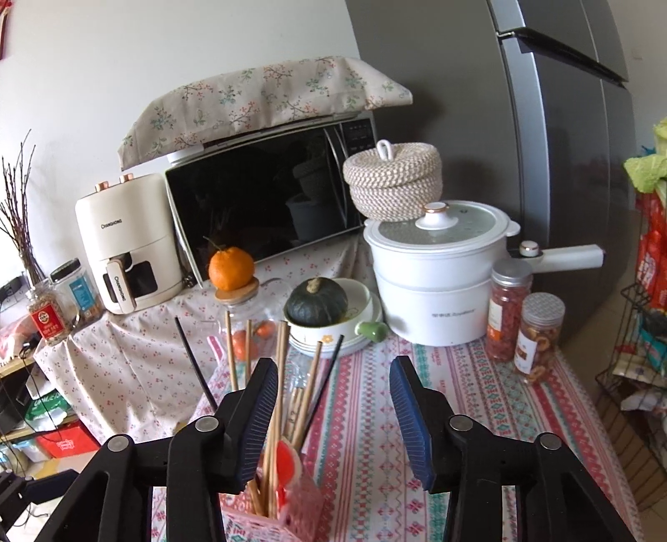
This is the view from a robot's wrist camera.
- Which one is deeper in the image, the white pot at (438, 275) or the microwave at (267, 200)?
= microwave
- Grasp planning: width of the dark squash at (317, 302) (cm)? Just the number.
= 10.5
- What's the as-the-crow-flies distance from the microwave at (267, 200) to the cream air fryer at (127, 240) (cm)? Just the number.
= 32.3
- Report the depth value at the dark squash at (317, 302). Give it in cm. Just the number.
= 49.1
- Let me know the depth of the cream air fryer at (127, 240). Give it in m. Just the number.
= 0.555
